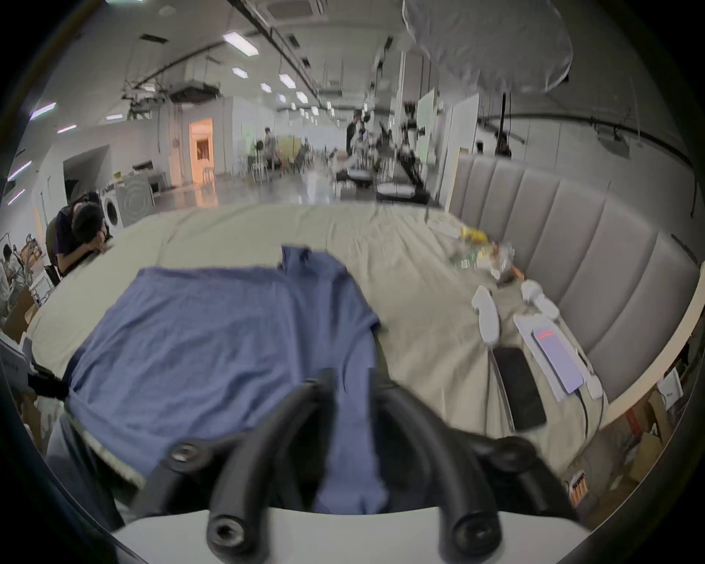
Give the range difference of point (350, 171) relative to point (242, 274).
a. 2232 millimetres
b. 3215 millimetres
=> b
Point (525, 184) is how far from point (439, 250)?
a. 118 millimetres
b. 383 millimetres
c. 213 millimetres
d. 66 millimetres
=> b
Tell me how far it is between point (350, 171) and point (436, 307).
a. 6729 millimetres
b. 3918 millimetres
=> b
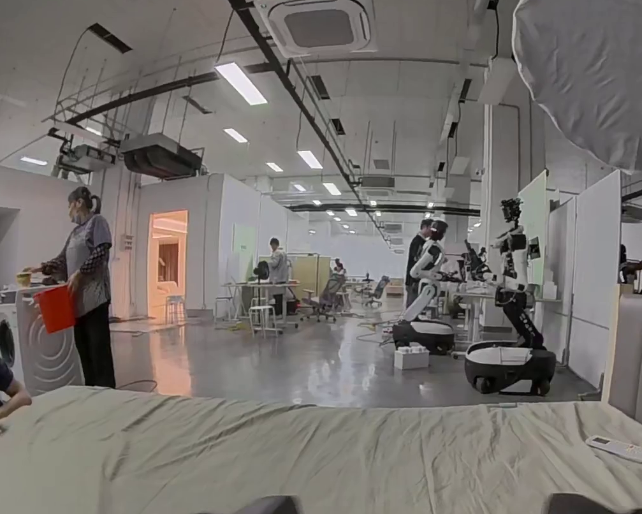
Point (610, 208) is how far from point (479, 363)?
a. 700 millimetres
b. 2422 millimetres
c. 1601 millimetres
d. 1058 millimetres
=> c
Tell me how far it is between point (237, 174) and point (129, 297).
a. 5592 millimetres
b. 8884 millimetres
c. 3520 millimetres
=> c
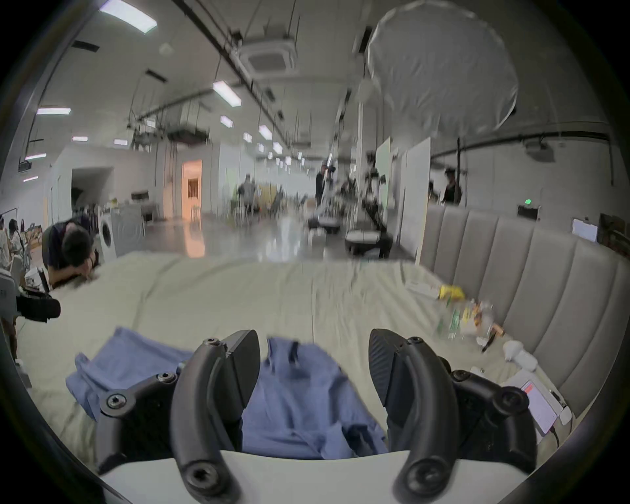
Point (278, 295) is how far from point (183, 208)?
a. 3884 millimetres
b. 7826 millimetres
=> b
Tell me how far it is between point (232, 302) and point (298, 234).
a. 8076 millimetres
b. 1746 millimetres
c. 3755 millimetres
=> c
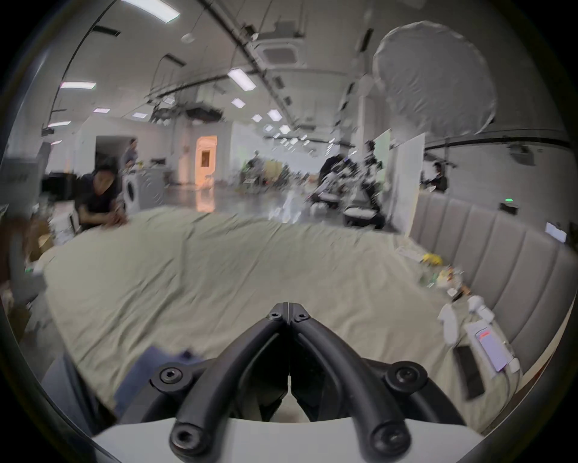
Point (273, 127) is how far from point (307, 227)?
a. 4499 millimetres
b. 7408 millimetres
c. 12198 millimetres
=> b
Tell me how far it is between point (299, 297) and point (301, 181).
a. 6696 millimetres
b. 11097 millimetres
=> a
